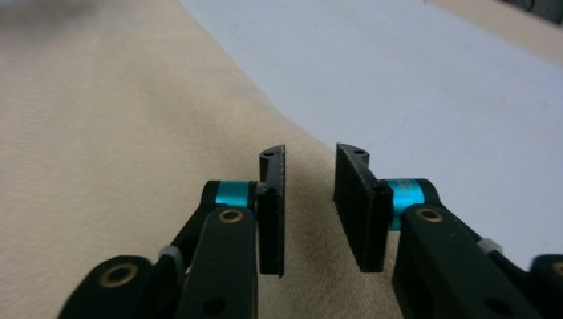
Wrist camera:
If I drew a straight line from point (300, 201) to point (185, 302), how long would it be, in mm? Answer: 89 mm
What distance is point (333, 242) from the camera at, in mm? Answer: 114 mm
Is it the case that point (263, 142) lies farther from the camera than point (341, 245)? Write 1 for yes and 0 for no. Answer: 1
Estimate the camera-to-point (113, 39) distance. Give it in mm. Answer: 219 mm
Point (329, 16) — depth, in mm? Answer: 228 mm
